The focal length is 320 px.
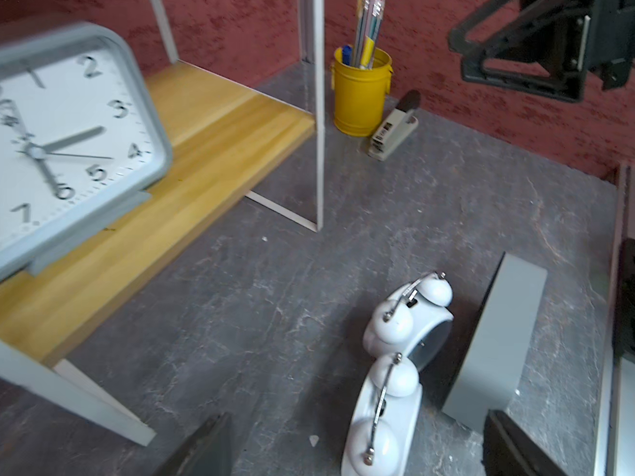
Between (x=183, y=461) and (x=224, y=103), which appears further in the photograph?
(x=224, y=103)

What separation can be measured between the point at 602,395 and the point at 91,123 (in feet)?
1.688

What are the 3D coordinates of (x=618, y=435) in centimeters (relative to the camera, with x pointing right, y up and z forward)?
(30.5, -18.8, 29.1)

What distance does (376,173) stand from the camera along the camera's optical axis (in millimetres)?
546

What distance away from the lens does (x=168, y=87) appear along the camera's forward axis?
1.228ft

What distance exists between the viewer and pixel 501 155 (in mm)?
580

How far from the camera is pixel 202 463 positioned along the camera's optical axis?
0.080 metres

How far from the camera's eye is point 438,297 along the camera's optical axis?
286 millimetres

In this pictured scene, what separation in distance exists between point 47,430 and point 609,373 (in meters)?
0.570

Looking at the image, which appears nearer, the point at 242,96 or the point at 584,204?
the point at 242,96

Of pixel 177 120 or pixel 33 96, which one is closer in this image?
pixel 33 96

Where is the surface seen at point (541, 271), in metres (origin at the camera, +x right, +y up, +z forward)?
(0.220, -0.031, 0.293)

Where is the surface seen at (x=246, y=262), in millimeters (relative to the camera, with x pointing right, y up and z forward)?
(-88, -30, 433)

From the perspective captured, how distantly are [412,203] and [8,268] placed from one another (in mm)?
442

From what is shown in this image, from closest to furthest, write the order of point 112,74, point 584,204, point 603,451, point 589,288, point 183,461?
point 183,461
point 112,74
point 603,451
point 589,288
point 584,204

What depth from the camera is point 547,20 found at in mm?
184

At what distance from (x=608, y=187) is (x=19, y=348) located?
773mm

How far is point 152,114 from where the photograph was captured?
0.254 meters

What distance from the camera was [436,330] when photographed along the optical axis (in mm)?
302

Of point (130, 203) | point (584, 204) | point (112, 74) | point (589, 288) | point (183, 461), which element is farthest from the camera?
point (584, 204)

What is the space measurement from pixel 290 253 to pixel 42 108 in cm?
27.8

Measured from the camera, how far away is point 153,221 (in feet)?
0.833

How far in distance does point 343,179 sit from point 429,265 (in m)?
0.198
